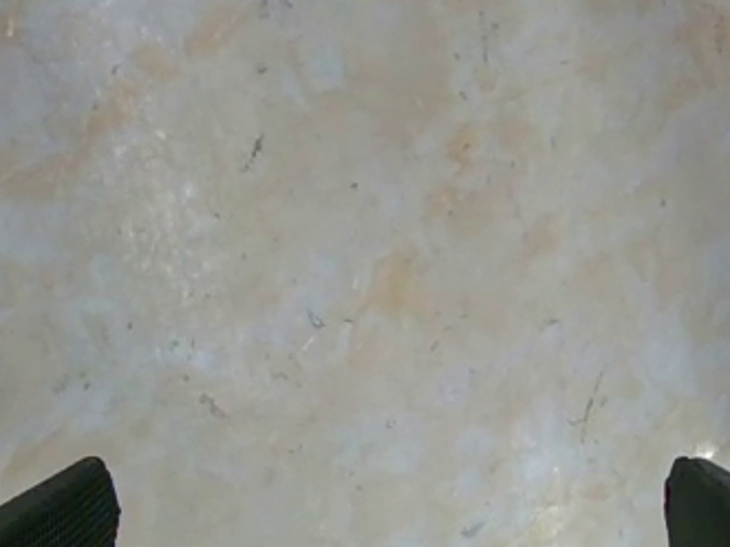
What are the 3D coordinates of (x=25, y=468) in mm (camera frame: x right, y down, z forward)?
(-84, 49, 235)

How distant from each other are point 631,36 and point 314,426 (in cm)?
17.7

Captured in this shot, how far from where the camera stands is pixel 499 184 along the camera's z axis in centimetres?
31.3

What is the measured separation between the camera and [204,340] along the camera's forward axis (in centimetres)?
25.8

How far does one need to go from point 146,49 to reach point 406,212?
3.63 inches

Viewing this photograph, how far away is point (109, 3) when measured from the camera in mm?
232

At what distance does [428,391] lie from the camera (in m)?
0.309

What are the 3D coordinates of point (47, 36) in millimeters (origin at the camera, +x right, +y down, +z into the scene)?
(-72, -54, 224)

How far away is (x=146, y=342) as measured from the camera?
24.9cm

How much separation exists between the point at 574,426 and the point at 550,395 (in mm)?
20

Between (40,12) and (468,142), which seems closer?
(40,12)

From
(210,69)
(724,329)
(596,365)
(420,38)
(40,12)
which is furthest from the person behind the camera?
(724,329)

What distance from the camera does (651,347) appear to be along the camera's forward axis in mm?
374

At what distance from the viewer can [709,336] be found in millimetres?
395

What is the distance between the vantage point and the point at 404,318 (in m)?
0.298

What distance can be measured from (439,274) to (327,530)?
8.8 centimetres

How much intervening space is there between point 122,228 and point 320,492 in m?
0.103

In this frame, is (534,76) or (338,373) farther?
(534,76)

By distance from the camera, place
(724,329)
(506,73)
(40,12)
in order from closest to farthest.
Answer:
(40,12) < (506,73) < (724,329)

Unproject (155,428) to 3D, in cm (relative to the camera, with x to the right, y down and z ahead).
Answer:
(-5.6, 4.2, 25.4)

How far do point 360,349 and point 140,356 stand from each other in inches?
2.79

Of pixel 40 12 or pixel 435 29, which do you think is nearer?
pixel 40 12

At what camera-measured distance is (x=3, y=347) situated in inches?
8.96
